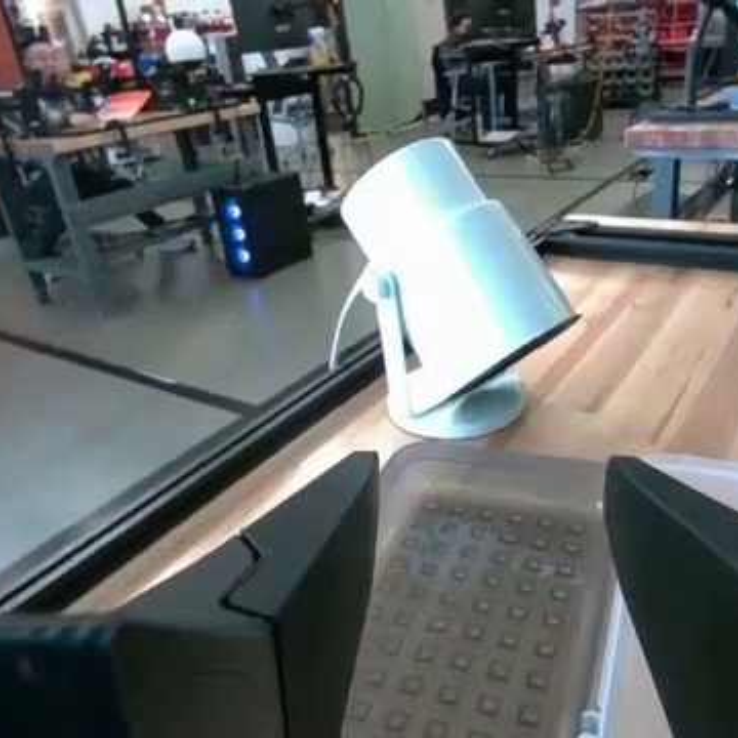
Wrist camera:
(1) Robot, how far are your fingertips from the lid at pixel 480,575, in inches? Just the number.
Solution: 9.6
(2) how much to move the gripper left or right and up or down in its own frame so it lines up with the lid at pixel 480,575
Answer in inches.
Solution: right 0.3 / down 6.2
